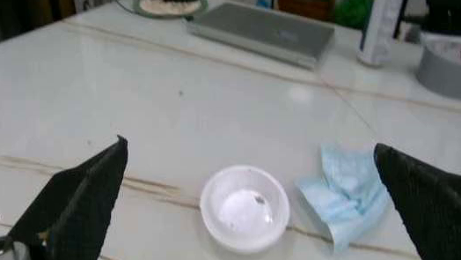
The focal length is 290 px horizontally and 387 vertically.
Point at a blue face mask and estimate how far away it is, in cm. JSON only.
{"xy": [348, 199], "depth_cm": 30.5}
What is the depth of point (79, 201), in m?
0.080
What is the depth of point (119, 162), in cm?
10.7
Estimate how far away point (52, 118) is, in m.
0.430
